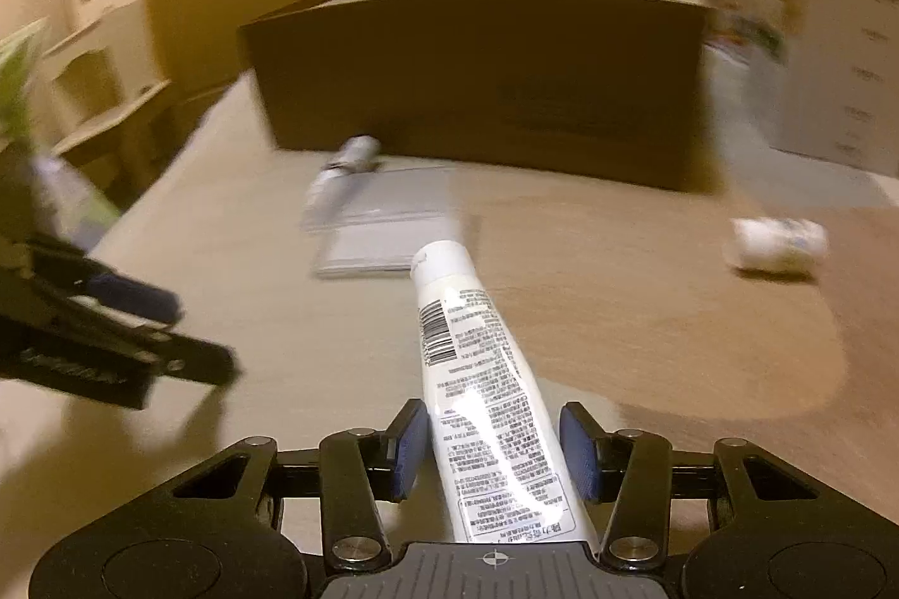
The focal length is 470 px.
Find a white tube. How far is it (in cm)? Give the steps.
Pixel: (477, 368)
Opposite edges: (429, 410), (537, 384)
Size in pixels = √((537 - 429)² + (410 - 384)²) = 111 px
Real size ≈ 3.2 cm
Depth = focal length · real size / size in pixels = 470 · 3.2 / 111 = 13.5 cm
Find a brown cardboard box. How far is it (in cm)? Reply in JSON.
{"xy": [483, 71], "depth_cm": 26.3}
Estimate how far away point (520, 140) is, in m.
0.29
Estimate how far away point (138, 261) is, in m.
0.27
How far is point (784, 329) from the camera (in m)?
0.19
